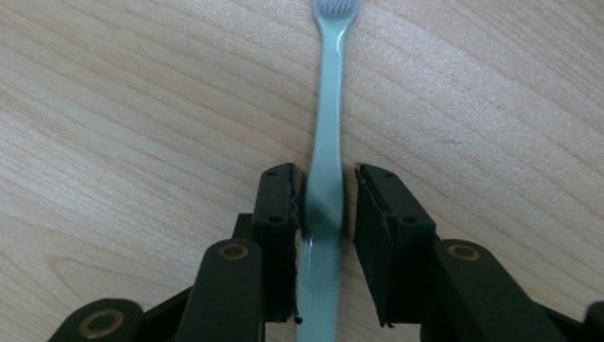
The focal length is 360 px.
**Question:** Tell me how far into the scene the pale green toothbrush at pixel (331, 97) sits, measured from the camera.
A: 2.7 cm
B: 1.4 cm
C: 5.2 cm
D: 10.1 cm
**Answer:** D

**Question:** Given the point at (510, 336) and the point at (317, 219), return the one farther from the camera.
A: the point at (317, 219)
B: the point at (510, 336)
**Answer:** A

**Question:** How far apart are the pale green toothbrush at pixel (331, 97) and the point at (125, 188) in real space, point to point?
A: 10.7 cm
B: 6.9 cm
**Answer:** B

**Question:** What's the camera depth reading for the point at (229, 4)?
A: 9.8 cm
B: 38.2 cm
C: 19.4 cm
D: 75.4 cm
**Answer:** A

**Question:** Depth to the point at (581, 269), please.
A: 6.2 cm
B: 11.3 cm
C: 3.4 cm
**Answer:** B

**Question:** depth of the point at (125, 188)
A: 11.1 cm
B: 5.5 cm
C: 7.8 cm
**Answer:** A

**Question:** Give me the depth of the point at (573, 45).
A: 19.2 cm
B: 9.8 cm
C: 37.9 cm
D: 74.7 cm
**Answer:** B

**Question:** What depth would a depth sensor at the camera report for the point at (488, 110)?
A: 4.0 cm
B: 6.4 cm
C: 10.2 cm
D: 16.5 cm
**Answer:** C

